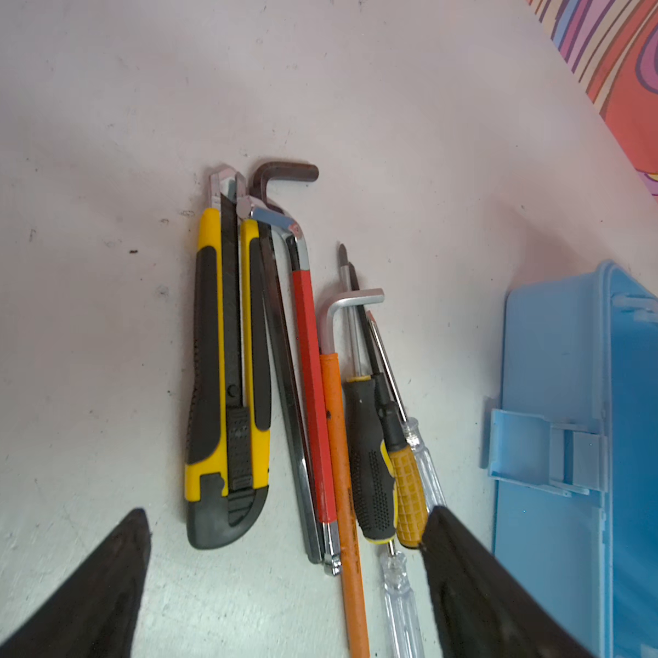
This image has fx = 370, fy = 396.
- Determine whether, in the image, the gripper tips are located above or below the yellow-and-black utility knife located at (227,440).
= below
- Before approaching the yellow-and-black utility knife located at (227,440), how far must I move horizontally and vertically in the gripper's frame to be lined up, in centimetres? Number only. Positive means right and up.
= [-2.4, -2.9]
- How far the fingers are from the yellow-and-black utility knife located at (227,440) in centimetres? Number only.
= 7.3
